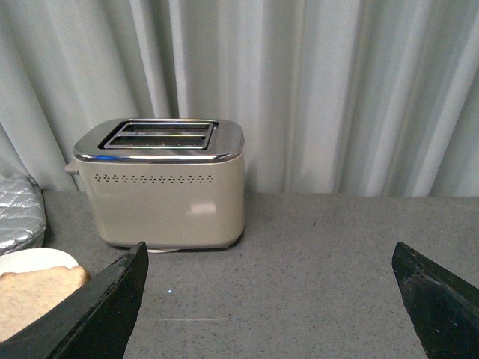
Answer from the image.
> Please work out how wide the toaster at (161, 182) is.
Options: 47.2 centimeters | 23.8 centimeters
23.8 centimeters
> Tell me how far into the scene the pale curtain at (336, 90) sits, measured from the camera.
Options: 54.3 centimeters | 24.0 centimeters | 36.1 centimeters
54.3 centimeters
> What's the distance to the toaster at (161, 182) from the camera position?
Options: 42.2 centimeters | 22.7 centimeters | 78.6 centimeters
42.2 centimeters
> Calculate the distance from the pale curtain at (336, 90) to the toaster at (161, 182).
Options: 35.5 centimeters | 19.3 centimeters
35.5 centimeters
